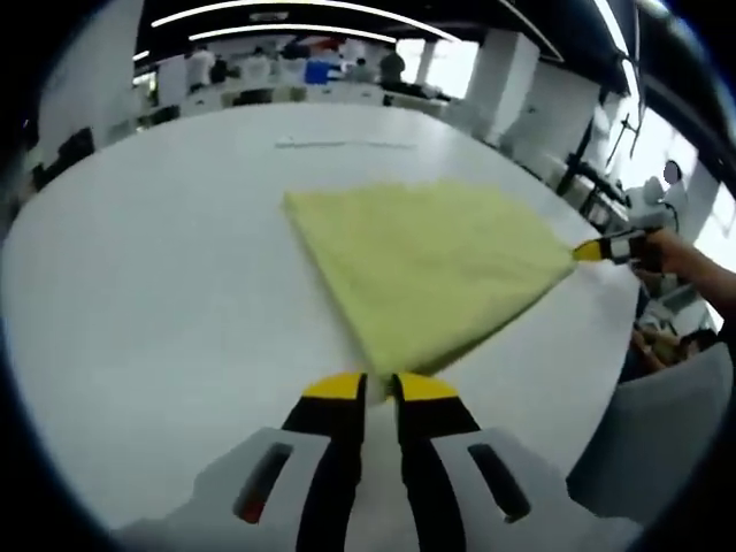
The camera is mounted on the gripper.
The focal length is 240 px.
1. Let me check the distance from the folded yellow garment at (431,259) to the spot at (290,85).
Around 233.0 centimeters.
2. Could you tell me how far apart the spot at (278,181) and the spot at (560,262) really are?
Around 40.5 centimeters.
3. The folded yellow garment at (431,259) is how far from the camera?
Around 22.4 centimeters.
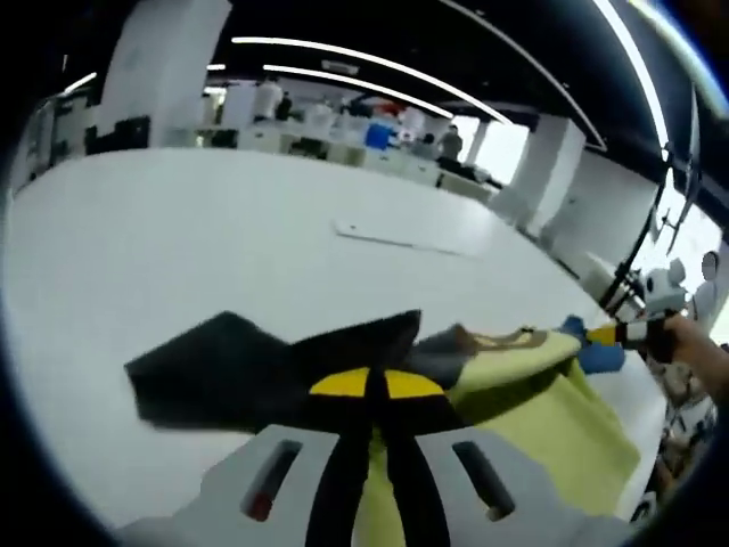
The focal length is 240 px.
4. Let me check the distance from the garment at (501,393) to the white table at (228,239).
Around 34.0 centimeters.
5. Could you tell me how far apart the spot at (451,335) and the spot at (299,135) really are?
Around 213.5 centimeters.
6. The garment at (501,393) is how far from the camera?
Around 17.0 centimeters.
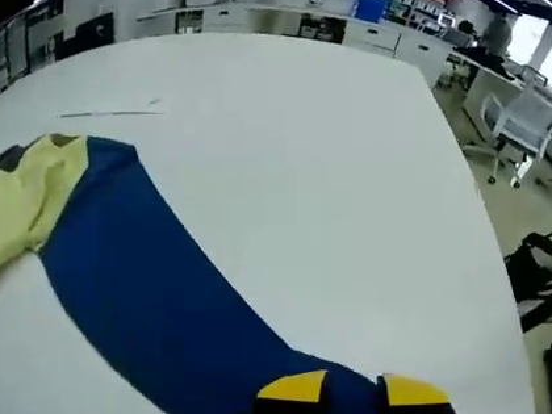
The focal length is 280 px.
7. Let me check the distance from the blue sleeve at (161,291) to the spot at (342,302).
Around 13.0 centimeters.
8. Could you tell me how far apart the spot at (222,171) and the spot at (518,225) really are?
Around 198.8 centimeters.
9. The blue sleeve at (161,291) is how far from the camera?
Around 18.0 centimeters.
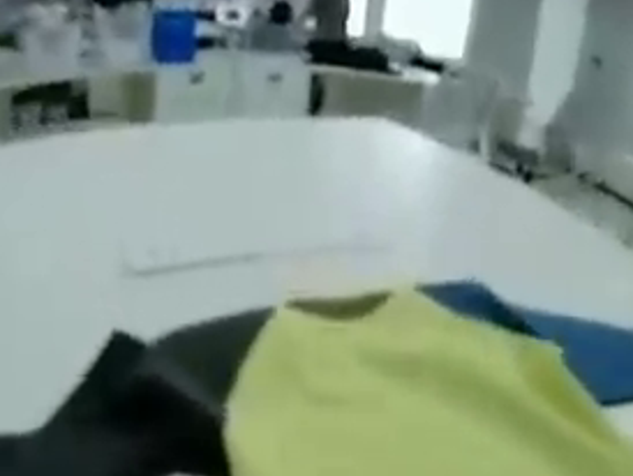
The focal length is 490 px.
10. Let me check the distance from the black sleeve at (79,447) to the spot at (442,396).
Around 23.3 centimeters.
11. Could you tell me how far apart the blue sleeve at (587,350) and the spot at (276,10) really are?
Around 442.0 centimeters.
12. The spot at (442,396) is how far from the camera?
Around 31.5 centimeters.
